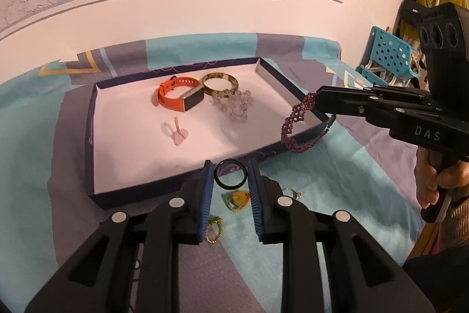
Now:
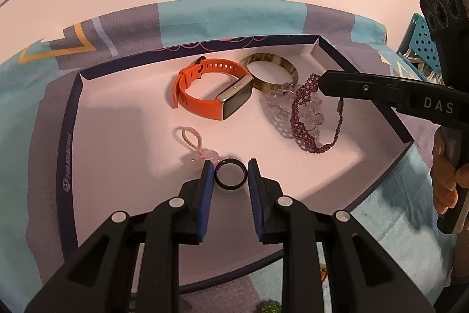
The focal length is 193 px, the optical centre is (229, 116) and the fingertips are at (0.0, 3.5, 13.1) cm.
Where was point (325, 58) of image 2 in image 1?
[265, 73]
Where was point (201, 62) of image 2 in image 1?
[173, 79]
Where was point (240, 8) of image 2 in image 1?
[202, 42]
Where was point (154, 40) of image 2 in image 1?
[142, 66]
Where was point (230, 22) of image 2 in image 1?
[196, 52]
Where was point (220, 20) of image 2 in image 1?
[188, 51]
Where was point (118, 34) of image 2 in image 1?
[117, 61]
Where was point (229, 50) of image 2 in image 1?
[192, 71]
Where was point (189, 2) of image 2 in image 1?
[167, 39]
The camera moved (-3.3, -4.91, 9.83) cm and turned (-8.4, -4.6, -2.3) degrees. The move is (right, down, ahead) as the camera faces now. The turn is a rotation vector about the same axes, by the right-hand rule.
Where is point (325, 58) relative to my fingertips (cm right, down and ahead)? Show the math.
Same point in image 1: (265, 73)
Lens distortion: too large to triangulate
Estimated depth ≈ 23.1 cm
Right of the camera ≈ 13.2 cm
Down from the camera ≈ -7.9 cm
Offset = (right, down, depth) - fingertips = (13.2, -7.9, 23.1) - (0.0, 3.5, 13.1) = (13.2, -11.4, 10.0) cm
Would closing now pinch that exact spot? no
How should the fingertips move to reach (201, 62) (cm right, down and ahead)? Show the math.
Same point in image 1: (173, 79)
Lens distortion: too large to triangulate
Estimated depth ≈ 18.1 cm
Right of the camera ≈ -2.7 cm
Down from the camera ≈ -5.3 cm
Offset = (right, down, depth) - fingertips = (-2.7, -5.3, 18.1) - (0.0, 3.5, 13.1) = (-2.7, -8.8, 5.0) cm
Would closing now pinch that exact spot? no
